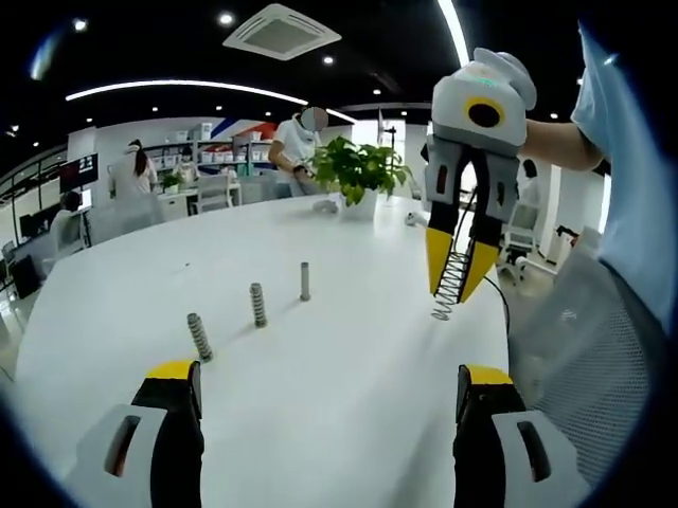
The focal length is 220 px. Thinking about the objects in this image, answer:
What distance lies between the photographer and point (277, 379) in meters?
0.19

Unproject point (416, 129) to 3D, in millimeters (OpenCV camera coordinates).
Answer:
(2158, -3460, 4771)

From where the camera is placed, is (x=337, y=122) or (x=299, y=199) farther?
(x=337, y=122)

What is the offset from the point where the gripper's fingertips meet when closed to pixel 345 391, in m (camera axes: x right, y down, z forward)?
(0.008, 0.063, 0.071)

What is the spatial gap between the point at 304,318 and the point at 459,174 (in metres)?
0.25

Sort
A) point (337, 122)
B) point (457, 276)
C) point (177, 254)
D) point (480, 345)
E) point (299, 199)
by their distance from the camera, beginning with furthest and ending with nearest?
point (337, 122) → point (299, 199) → point (177, 254) → point (480, 345) → point (457, 276)

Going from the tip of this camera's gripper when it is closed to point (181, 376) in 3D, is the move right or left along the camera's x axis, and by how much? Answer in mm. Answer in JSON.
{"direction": "left", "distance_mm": 71}

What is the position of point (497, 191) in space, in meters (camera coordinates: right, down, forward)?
(0.126, -0.055, 0.132)

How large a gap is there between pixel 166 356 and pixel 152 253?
436 mm

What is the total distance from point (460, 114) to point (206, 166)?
5.95 metres

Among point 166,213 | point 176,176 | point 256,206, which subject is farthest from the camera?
point 176,176

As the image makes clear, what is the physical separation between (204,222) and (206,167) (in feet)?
16.81

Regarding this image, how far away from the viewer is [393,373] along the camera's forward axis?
207 millimetres

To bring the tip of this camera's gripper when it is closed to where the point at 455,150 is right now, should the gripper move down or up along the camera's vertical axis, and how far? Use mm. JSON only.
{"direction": "up", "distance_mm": 148}

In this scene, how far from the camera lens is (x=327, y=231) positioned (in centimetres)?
69.4

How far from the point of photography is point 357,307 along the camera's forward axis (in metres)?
0.32

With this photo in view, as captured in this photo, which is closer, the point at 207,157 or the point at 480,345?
the point at 480,345

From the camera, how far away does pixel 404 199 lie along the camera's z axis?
70.19 inches

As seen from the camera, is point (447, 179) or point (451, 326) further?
point (451, 326)

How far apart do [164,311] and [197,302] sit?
0.06m

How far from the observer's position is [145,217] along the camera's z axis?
2.644ft

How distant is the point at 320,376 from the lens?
0.20 m

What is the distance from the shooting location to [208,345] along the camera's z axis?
0.20 meters

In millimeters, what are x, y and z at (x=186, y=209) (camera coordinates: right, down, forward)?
(-2009, -738, 2528)

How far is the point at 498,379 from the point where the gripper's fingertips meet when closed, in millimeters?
85

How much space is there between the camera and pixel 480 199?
144 mm

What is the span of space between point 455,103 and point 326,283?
327mm
